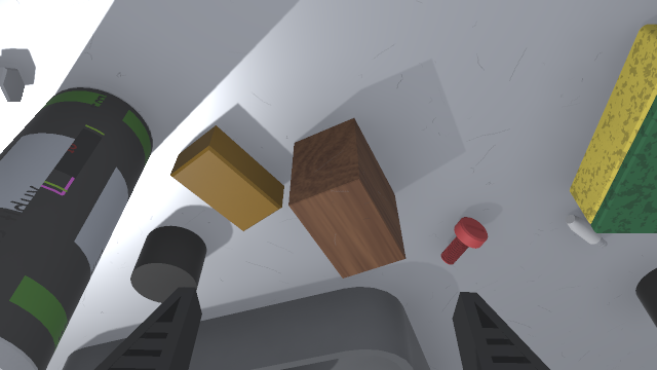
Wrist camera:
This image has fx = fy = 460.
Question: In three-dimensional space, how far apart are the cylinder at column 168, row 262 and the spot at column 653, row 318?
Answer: 12.4 in

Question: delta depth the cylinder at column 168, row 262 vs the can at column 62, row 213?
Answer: 3.8 in

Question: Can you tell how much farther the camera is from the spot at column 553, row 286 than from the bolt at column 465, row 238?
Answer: 2.2 in

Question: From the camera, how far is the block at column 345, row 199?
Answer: 8.1 in

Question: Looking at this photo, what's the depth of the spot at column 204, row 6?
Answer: 7.9 in

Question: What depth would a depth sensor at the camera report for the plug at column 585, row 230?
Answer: 10.9 in

